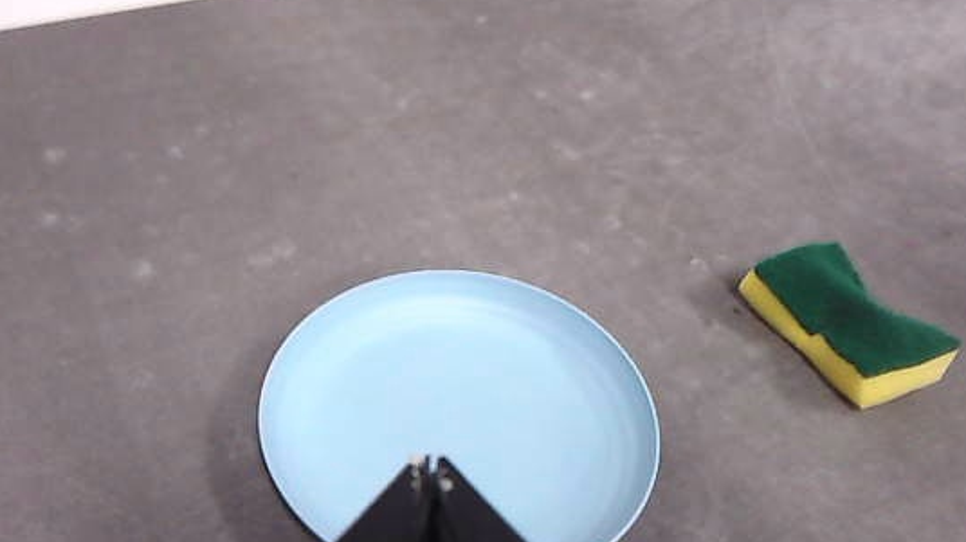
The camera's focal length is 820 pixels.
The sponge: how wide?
2.2 inches wide.
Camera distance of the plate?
Around 17.4 inches.
